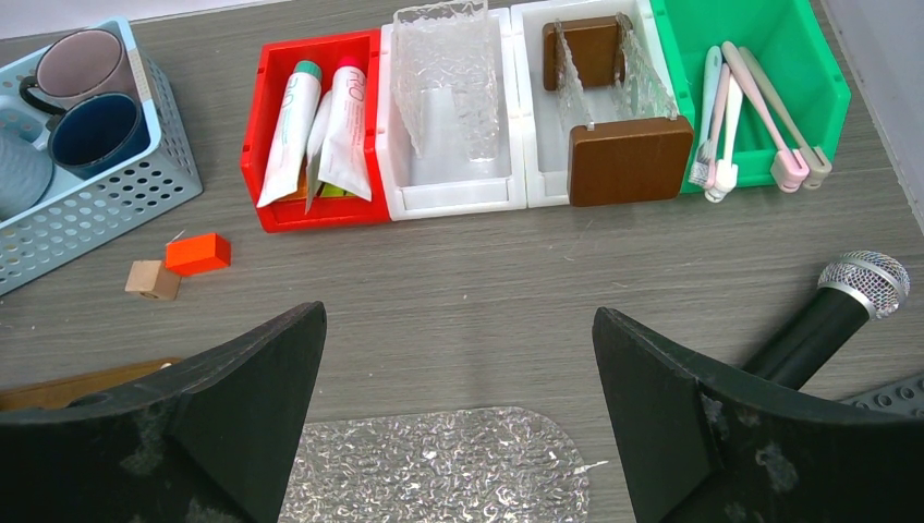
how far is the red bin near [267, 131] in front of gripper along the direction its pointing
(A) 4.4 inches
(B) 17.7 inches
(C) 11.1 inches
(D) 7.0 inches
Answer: (C)
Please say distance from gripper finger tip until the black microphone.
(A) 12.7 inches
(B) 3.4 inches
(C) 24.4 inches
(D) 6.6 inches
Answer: (A)
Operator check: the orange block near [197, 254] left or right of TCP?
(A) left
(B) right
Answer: (A)
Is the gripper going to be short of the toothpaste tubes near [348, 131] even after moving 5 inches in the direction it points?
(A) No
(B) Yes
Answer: (B)
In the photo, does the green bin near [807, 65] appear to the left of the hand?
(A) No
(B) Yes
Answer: (A)
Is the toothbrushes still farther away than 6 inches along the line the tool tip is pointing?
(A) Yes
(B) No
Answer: (A)
